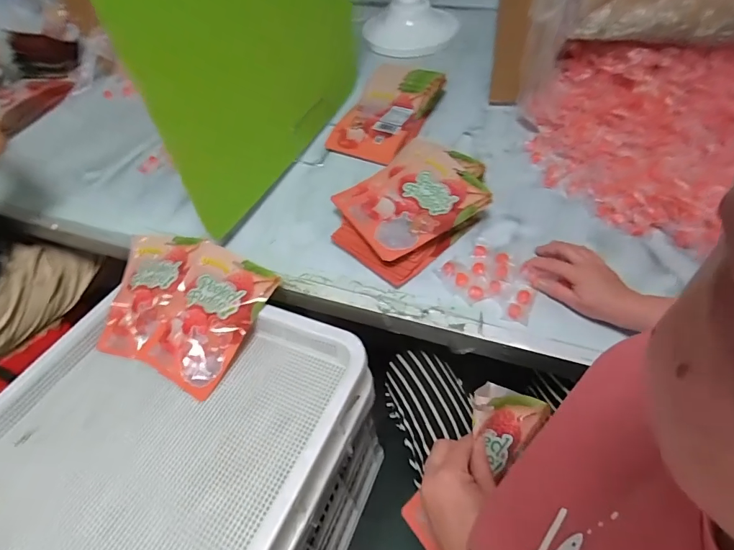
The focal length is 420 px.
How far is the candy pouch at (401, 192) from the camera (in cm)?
72.5
